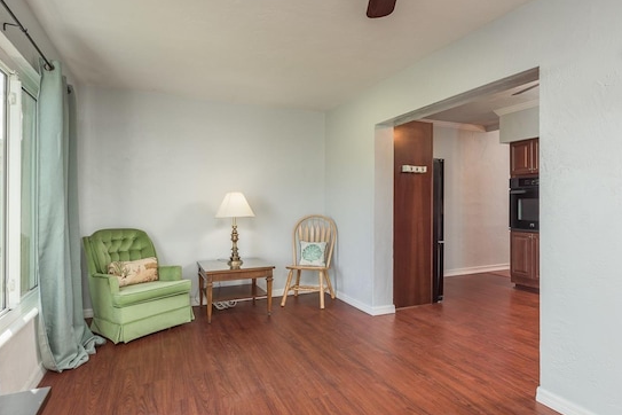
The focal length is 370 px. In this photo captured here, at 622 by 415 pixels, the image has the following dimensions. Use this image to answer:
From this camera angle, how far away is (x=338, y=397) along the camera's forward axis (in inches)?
93.1

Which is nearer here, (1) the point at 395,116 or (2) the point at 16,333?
(2) the point at 16,333

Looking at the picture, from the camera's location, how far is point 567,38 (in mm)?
2097

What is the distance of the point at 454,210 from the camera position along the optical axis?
6.35m

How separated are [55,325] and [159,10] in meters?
2.31

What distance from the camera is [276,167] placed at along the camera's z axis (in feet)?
16.4

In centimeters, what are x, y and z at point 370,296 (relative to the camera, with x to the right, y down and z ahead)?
(66, 98, 413)

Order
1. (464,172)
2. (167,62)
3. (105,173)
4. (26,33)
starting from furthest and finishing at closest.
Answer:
(464,172) → (105,173) → (167,62) → (26,33)

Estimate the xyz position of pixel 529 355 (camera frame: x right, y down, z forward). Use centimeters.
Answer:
(175, 118, 295)

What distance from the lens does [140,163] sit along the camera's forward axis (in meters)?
4.36

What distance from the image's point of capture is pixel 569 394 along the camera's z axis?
211 cm

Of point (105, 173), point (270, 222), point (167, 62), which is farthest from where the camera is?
point (270, 222)

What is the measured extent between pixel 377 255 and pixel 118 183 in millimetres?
3008

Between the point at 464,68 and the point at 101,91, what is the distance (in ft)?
12.4

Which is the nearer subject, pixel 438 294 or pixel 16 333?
pixel 16 333

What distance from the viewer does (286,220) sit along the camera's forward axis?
5.05 m

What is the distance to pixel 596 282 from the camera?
1.98 metres

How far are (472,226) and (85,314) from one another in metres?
5.84

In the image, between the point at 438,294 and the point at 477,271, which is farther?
the point at 477,271

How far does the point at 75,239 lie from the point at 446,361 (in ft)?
10.8

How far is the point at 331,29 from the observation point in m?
2.70

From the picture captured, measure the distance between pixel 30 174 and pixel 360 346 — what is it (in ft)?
9.62

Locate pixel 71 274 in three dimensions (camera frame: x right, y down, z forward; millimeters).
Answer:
(-1969, 550, 3145)
